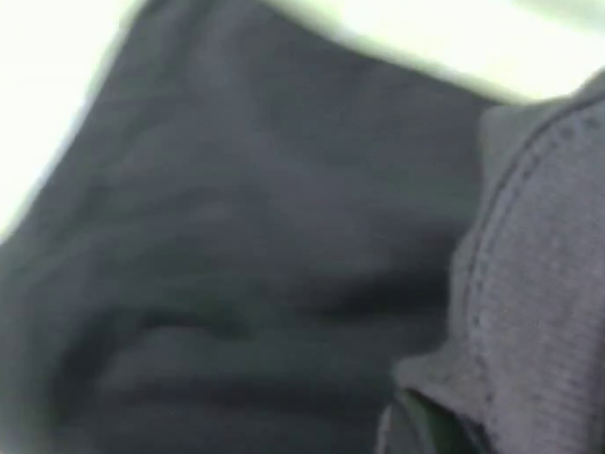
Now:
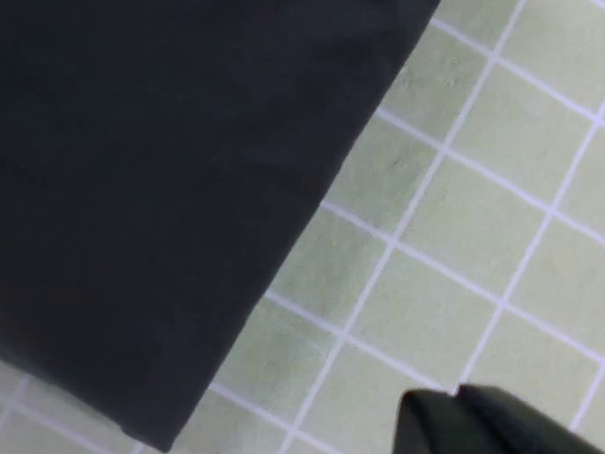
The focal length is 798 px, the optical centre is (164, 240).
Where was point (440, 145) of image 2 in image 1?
out of view
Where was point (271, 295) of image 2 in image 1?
out of view
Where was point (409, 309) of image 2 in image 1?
out of view
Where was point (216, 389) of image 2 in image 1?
out of view
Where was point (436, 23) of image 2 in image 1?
out of view
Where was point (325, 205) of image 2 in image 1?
out of view
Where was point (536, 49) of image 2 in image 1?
out of view
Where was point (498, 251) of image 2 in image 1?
out of view
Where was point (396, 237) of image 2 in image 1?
out of view
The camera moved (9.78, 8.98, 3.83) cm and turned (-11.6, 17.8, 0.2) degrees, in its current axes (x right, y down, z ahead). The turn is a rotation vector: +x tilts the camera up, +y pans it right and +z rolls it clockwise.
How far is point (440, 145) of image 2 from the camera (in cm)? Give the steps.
In image 1: out of view, so can't triangulate
Depth ≈ 29.5 cm
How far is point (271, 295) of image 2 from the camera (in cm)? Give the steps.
In image 1: out of view, so can't triangulate
Depth ≈ 29.1 cm
